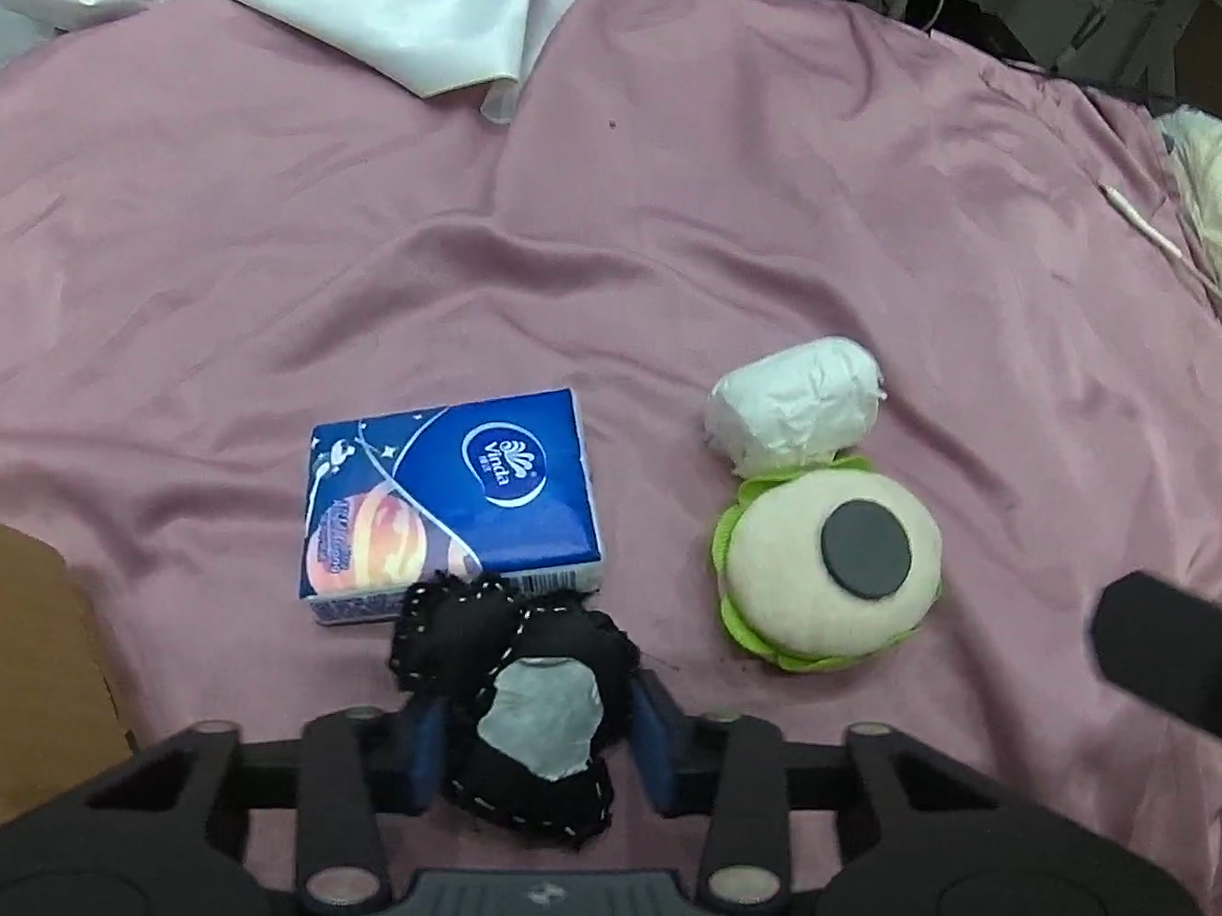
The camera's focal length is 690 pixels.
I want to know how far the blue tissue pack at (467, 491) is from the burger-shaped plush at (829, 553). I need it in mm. 85
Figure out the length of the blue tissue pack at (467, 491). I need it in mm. 69
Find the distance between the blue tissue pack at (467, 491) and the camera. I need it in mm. 159
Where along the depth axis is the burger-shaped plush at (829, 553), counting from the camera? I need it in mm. 146
